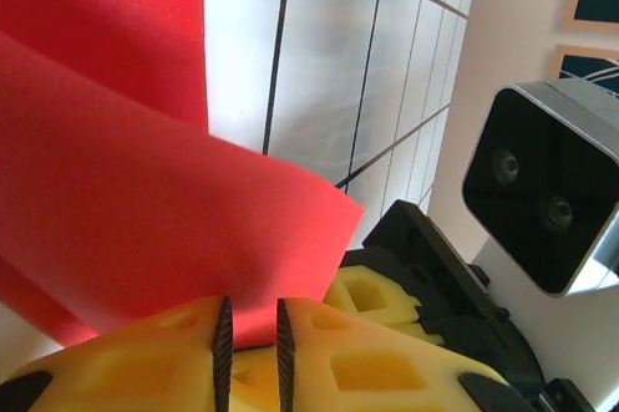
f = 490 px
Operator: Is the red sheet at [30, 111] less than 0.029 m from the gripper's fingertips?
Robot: no
